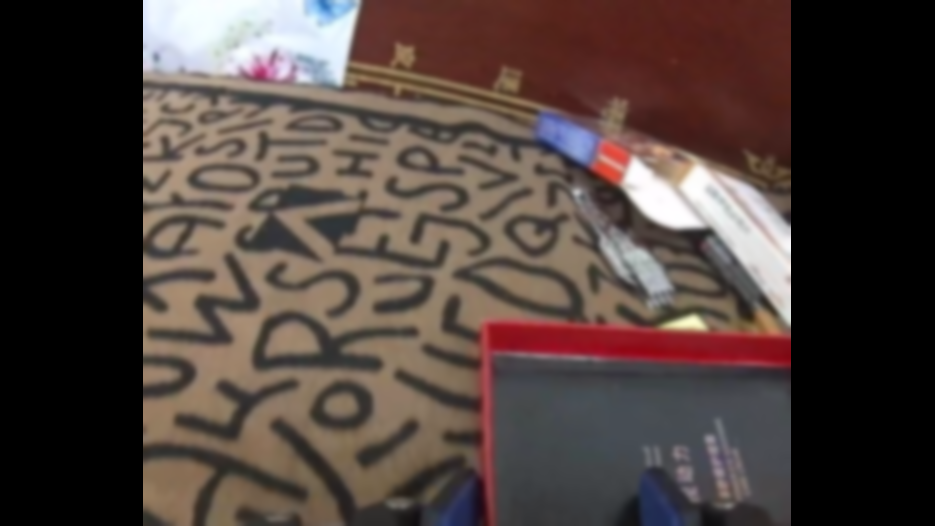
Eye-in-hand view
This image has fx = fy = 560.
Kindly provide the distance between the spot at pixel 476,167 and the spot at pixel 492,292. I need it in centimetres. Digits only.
9.6
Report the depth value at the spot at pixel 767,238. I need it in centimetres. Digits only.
24.1
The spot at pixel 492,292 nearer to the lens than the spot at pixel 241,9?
Yes.
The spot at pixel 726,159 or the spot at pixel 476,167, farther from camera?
spot at pixel 726,159
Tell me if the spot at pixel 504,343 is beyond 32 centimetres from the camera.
No.
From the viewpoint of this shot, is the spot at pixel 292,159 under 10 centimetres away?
No.
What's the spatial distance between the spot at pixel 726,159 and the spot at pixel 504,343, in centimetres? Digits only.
26.9
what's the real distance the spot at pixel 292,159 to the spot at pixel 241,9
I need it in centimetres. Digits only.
16.2
